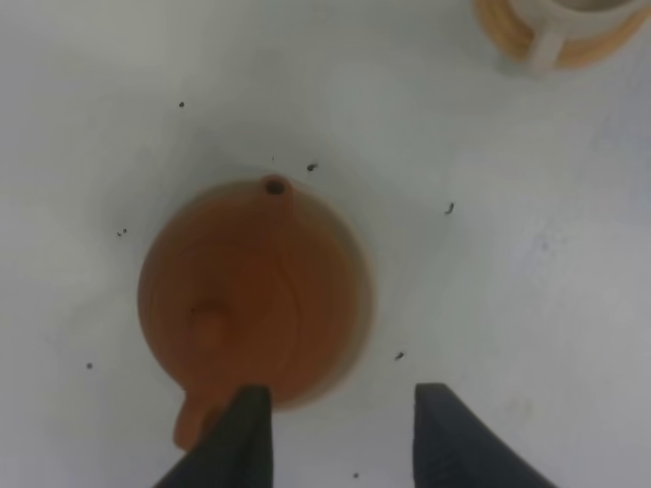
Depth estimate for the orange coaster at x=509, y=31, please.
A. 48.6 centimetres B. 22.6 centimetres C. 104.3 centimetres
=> B.
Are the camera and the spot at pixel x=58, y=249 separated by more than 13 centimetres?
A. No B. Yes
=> B.
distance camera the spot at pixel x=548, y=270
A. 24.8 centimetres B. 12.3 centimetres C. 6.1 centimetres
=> A.
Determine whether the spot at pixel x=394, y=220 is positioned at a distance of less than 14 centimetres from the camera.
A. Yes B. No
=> B.
